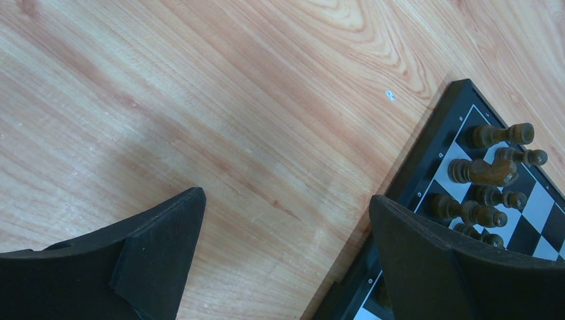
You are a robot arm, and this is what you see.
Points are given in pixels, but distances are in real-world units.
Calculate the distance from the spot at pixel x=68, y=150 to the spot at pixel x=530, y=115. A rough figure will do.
Approximately 34 centimeters.
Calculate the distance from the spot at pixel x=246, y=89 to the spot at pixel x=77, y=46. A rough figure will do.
Approximately 8 centimeters.
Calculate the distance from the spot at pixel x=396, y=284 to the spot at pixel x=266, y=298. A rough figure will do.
Approximately 9 centimeters.
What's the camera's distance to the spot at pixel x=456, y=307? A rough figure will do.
Approximately 7 centimeters.
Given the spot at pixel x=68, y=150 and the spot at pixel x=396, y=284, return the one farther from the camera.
The spot at pixel x=68, y=150.
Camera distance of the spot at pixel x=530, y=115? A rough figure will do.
Approximately 25 centimeters.
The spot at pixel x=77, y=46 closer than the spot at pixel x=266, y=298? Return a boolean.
True
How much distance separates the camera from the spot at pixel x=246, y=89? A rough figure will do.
Approximately 16 centimeters.
